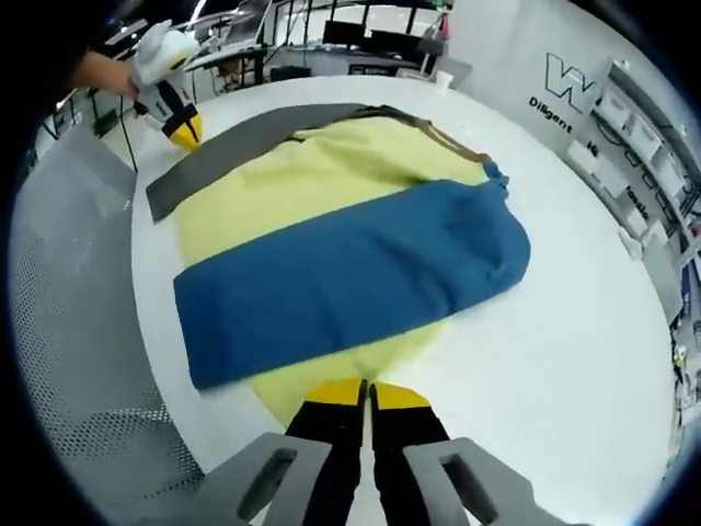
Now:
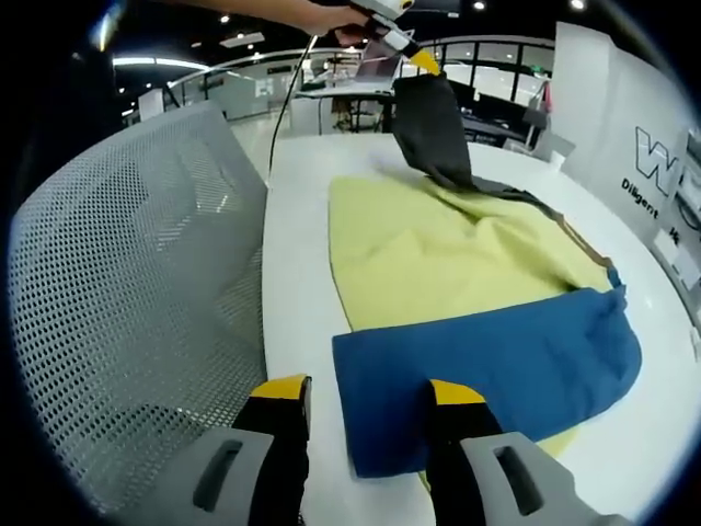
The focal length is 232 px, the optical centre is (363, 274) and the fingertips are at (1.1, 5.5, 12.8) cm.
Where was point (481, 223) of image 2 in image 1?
[304, 143]
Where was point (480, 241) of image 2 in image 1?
[302, 159]
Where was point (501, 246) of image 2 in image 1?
[329, 158]
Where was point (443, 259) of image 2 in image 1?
[267, 184]
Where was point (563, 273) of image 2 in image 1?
[402, 169]
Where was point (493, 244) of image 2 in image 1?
[319, 159]
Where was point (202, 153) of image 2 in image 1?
[86, 171]
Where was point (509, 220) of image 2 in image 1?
[336, 133]
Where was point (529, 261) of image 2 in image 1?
[363, 166]
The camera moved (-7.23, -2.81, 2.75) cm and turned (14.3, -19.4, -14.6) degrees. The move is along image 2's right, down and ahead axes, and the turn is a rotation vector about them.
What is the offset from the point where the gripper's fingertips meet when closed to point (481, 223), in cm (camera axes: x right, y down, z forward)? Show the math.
Same point in image 1: (304, 143)
Lens distortion: too large to triangulate
Depth by eye ≈ 20.9 cm
Right of the camera ≈ 11.9 cm
Down from the camera ≈ -5.2 cm
From the fingertips = (right, down, depth) - fingertips = (11.9, -5.2, 20.9) - (1.1, 5.5, 12.8) = (10.8, -10.7, 8.1) cm
If I closed now, would that point be between the fingertips? no
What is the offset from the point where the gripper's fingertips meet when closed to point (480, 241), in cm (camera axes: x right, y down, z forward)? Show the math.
Same point in image 1: (302, 159)
Lens distortion: too large to triangulate
Depth by eye ≈ 20.0 cm
Right of the camera ≈ 11.1 cm
Down from the camera ≈ -3.1 cm
From the fingertips = (right, down, depth) - fingertips = (11.1, -3.1, 20.0) - (1.1, 5.5, 12.8) = (10.0, -8.6, 7.2) cm
If I closed now, would that point be between the fingertips? no
